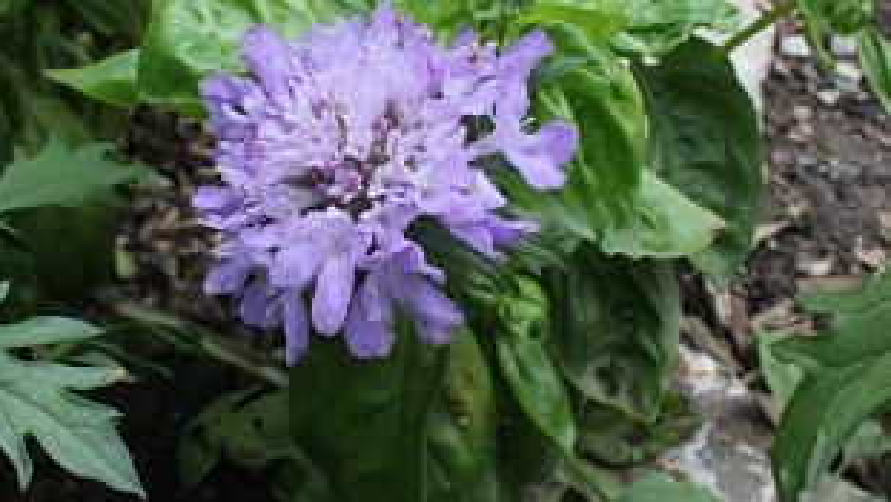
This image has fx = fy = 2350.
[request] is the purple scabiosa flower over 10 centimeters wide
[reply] no
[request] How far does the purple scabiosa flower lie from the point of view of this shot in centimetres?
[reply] 33 centimeters
